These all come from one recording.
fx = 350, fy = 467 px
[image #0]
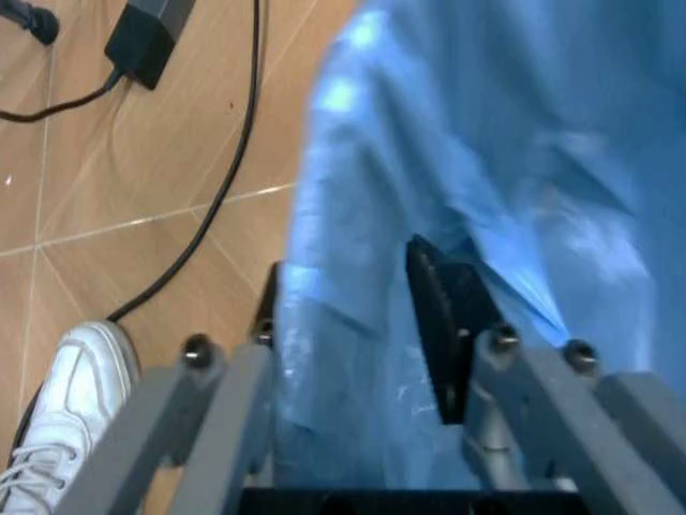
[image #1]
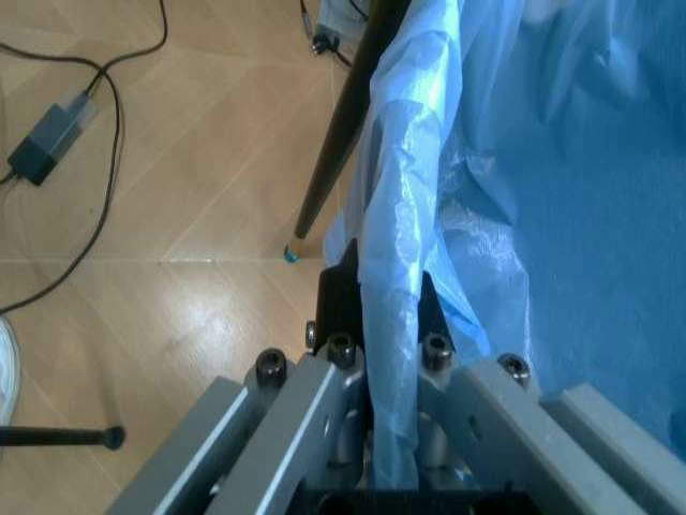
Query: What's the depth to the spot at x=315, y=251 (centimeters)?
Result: 84.4 cm
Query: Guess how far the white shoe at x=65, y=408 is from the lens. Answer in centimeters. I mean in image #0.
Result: 30.0 cm
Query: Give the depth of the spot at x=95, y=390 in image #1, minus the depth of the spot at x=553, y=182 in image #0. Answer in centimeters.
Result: 46.1 cm
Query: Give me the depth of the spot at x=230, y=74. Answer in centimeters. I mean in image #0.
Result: 38.2 cm
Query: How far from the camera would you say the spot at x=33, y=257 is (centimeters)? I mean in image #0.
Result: 39.7 cm
